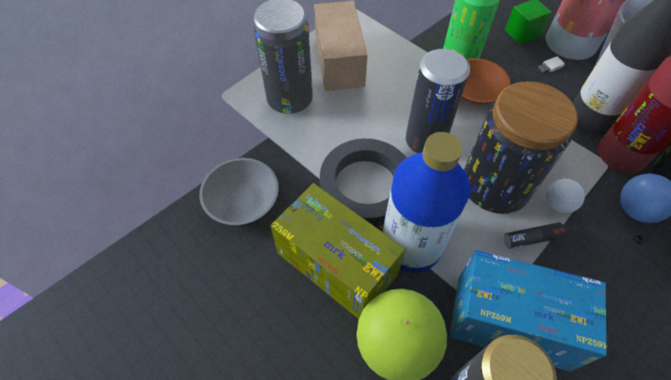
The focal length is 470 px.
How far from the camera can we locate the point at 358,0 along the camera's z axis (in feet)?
3.50

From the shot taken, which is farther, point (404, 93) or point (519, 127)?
point (404, 93)

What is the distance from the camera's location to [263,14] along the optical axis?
528 mm

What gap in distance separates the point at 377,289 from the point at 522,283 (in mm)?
134

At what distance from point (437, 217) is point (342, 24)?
13.87 inches

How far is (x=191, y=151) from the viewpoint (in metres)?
1.00

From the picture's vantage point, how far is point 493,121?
18.34 inches

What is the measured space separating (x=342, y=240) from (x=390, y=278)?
0.231 feet

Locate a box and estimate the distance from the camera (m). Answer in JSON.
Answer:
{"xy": [340, 46], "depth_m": 0.616}

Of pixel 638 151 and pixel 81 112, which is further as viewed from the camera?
pixel 81 112

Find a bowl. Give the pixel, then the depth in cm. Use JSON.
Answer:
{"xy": [484, 81], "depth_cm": 65.8}

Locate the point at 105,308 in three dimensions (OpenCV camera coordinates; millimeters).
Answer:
(-244, 126, 496)

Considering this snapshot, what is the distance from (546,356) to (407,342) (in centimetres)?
11.1

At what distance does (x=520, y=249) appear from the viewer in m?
0.53

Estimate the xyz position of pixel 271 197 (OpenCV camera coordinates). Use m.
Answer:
(-0.076, 0.009, 0.551)

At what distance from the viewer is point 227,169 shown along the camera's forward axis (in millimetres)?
568

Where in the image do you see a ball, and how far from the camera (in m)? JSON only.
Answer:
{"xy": [565, 195], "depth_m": 0.524}

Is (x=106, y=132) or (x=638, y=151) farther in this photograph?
(x=106, y=132)

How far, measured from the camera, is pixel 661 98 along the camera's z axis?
48.9 centimetres

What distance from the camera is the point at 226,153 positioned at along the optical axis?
1.09 meters
